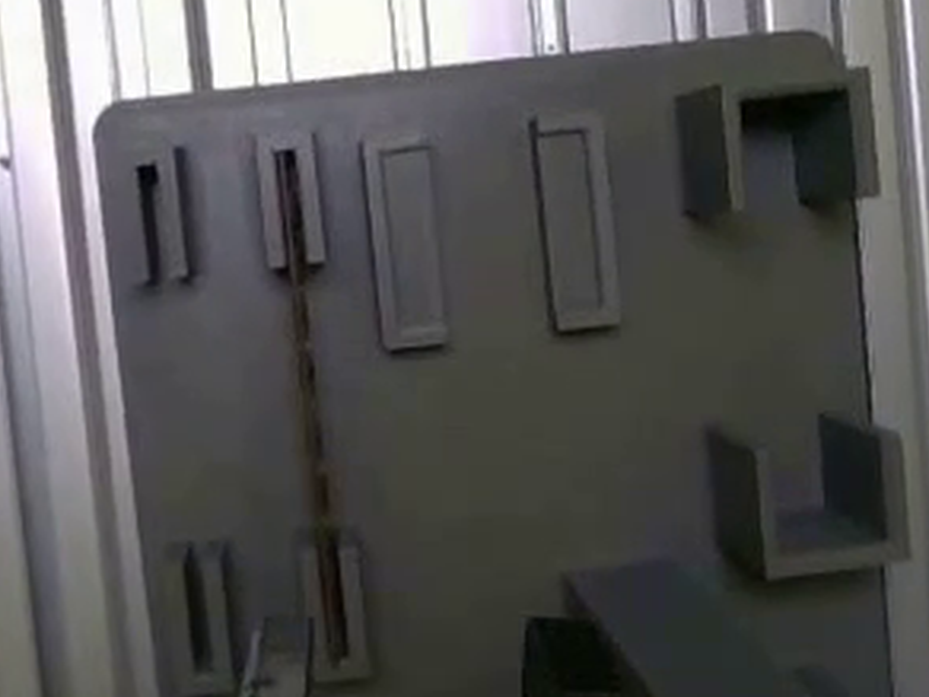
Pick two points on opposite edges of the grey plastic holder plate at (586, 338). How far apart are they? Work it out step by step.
Real size ≈ 20.6 cm
Edges: (136, 486), (867, 406)
Apparent size = √((867 - 136)² + (486 - 406)²) = 735 px
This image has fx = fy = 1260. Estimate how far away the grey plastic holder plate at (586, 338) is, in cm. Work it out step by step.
Depth = focal length · real size / apparent size = 1260 · 20.6 / 735 = 35.3 cm
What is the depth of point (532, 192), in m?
0.345
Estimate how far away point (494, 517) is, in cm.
35.0
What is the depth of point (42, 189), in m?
0.351
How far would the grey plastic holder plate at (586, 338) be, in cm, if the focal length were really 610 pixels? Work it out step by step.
Depth = focal length · real size / apparent size = 610 · 20.6 / 735 = 17.1 cm
